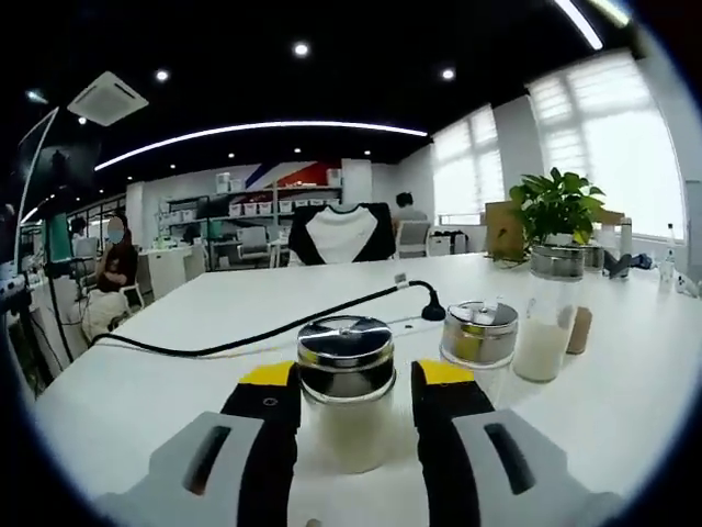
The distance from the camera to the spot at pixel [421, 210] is 4.460 metres.
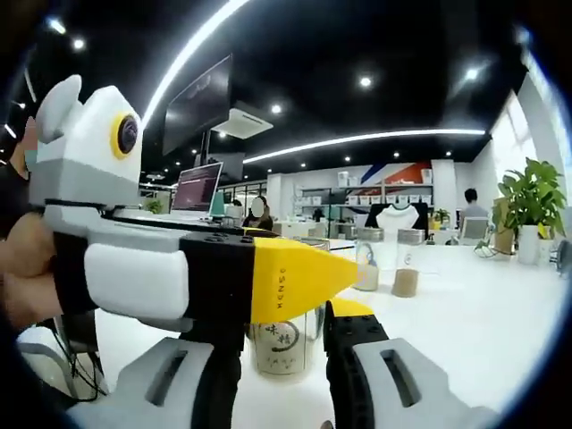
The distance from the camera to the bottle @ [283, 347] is 0.078 metres.
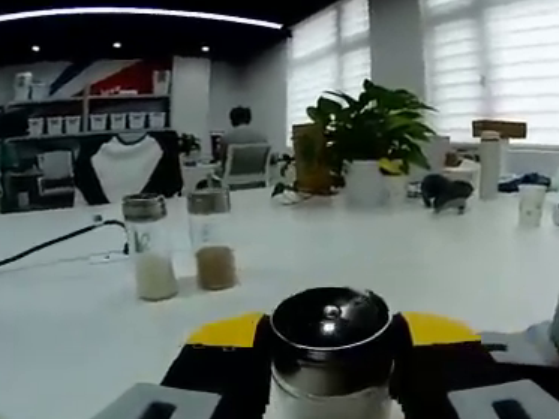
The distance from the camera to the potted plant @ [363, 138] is 0.830 metres.
